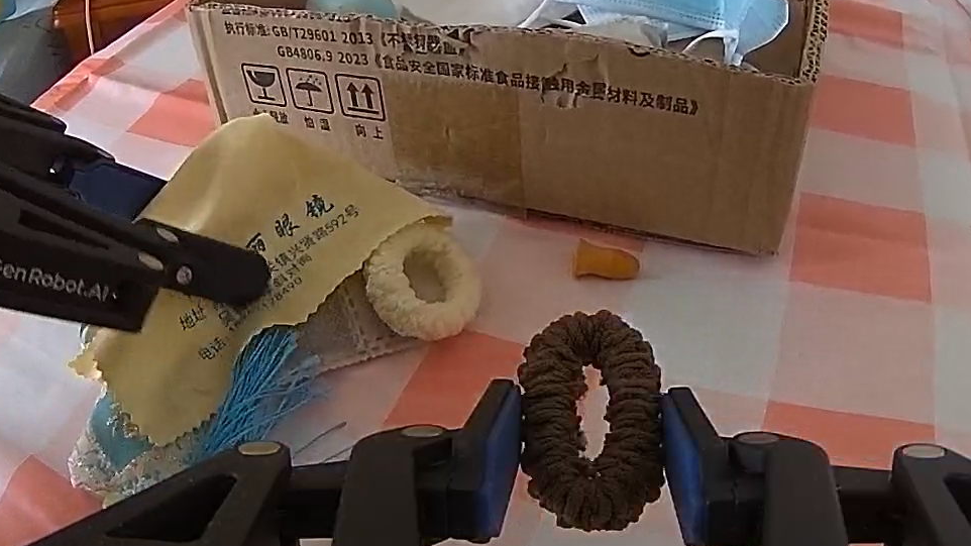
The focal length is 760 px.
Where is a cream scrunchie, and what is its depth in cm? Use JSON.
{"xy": [391, 294], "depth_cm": 23.3}
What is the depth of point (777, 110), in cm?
23.5
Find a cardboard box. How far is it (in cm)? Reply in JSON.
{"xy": [553, 121], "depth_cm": 26.1}
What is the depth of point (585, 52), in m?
0.240
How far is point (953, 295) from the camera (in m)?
0.267
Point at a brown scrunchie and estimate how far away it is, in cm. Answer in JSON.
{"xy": [609, 489], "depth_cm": 12.5}
